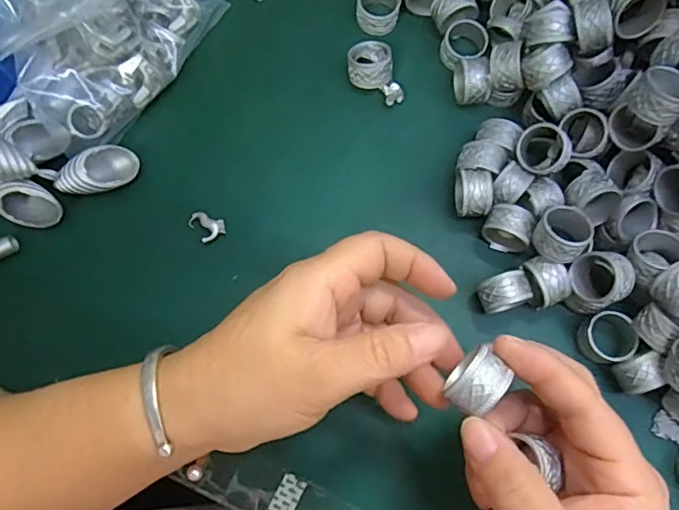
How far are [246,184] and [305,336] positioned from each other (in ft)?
0.519

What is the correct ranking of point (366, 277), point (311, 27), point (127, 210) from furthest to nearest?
point (311, 27) > point (127, 210) > point (366, 277)

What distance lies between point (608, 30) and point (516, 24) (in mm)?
59

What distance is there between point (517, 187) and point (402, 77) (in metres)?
0.108

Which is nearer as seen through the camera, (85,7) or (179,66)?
(85,7)

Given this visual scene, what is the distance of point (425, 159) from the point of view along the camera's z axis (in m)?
0.346

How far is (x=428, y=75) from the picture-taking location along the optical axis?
14.14 inches

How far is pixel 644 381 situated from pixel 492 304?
0.085 metres

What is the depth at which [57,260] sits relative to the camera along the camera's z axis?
336mm

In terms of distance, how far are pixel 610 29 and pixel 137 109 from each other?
0.279 metres

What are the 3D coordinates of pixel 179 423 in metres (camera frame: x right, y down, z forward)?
(-0.060, 0.063, 0.206)

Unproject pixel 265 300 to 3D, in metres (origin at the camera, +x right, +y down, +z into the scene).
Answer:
(-0.029, 0.018, 0.218)

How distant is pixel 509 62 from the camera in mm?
319

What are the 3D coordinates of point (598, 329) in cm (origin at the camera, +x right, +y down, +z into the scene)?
(15.0, 4.3, 32.0)

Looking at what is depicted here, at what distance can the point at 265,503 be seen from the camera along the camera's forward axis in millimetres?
292

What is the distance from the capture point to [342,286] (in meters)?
0.226

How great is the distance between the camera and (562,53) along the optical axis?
308 mm

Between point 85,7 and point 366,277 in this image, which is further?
point 85,7

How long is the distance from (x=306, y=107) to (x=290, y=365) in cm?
20.3

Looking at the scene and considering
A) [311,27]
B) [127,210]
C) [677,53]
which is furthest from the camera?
[311,27]

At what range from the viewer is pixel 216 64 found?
0.356 metres

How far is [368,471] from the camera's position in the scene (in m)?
0.299

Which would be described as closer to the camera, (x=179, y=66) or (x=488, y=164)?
(x=488, y=164)
